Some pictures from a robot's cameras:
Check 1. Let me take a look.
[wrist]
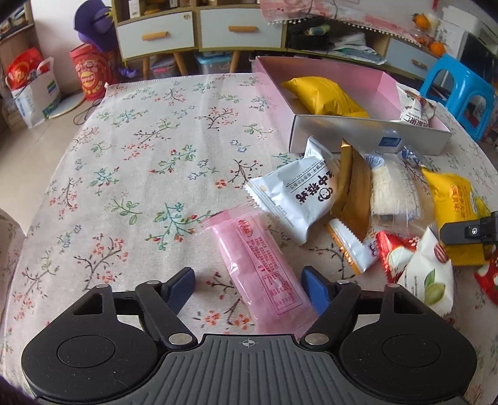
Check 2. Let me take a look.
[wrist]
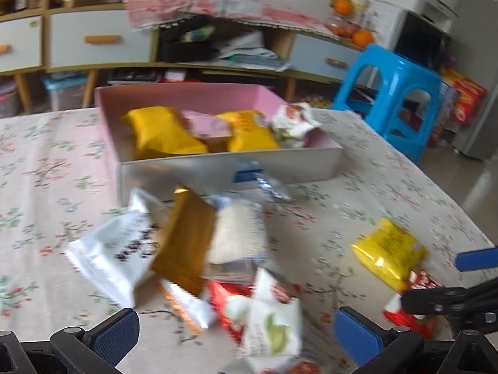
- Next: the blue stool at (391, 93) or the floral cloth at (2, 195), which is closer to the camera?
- The floral cloth
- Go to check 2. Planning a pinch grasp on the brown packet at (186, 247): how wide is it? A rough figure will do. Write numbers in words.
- Four centimetres
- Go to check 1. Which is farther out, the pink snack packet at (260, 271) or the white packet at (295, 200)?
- The white packet
